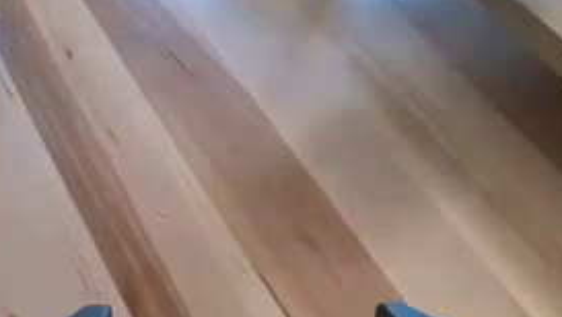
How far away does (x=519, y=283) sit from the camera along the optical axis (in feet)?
0.808

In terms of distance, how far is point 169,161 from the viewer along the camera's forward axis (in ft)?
0.735

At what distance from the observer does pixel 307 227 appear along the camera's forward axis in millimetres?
226

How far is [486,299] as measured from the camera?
23.4 cm

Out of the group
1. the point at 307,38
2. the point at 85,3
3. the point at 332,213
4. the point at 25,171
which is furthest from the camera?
the point at 307,38

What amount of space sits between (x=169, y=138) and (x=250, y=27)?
8.9cm

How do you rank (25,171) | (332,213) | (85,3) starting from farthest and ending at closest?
1. (85,3)
2. (332,213)
3. (25,171)

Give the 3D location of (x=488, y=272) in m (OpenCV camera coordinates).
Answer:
(0.072, 0.041, 0.244)

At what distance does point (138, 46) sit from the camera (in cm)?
26.3

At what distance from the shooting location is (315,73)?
0.294 meters

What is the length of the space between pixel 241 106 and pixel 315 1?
10.4cm

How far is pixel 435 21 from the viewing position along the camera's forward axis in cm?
36.8

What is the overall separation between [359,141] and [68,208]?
0.405 ft

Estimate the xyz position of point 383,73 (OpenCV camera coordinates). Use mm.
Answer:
(45, -38, 314)

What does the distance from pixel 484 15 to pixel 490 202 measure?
6.16 inches

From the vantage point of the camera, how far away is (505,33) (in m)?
0.386

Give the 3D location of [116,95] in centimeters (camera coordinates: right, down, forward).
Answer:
(-6.0, -2.3, 23.8)

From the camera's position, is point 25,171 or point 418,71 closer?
point 25,171

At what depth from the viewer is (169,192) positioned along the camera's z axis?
0.214 metres

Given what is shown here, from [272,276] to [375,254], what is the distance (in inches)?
1.66

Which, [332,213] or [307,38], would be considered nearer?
[332,213]

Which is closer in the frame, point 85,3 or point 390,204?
point 390,204
